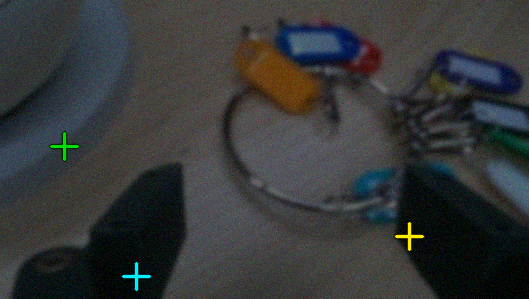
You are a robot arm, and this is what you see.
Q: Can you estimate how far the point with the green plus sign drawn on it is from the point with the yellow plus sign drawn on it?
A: About 134 mm
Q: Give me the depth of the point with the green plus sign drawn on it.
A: About 148 mm
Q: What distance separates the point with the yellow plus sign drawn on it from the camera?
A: About 93 mm
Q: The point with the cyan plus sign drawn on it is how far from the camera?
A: About 67 mm
